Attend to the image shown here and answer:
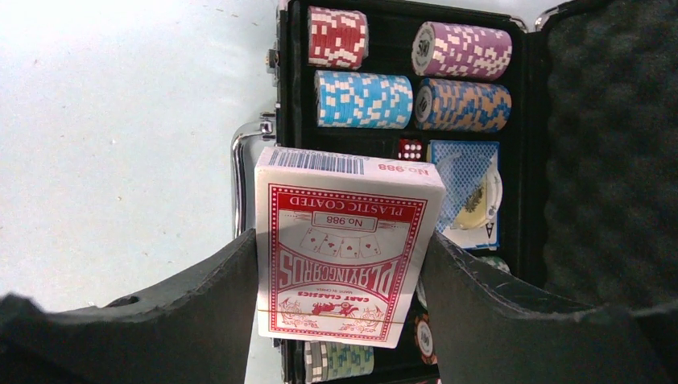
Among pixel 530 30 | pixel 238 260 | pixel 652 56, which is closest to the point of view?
pixel 238 260

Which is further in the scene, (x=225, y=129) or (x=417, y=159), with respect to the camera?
(x=417, y=159)

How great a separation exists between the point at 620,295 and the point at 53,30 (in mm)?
433

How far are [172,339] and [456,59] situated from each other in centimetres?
26.0

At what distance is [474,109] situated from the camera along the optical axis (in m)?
0.261

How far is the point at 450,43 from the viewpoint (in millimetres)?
253

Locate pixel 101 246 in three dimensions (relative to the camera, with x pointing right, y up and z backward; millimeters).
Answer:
(-170, -39, -246)

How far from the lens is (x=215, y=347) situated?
0.288ft

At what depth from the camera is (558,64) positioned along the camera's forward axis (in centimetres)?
27.5

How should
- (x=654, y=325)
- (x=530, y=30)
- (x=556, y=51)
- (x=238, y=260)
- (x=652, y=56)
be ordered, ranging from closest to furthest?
(x=654, y=325) < (x=238, y=260) < (x=652, y=56) < (x=556, y=51) < (x=530, y=30)

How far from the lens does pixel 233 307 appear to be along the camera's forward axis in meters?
0.101

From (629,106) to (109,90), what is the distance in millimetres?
362

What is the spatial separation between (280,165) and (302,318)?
7.2cm

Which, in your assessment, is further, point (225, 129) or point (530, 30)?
point (530, 30)

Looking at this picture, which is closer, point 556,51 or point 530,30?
point 556,51

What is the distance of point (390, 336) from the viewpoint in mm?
155

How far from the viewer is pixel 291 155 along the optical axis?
0.122 m

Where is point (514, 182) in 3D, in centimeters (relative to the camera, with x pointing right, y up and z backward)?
(14.5, 0.8, -28.3)

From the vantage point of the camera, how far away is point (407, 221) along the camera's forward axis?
4.84 inches

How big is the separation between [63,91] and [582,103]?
1.232 feet

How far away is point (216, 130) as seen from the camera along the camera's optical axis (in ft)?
0.858

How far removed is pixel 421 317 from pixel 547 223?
0.132 metres

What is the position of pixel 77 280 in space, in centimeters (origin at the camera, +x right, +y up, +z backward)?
(-18.4, -6.2, -24.4)
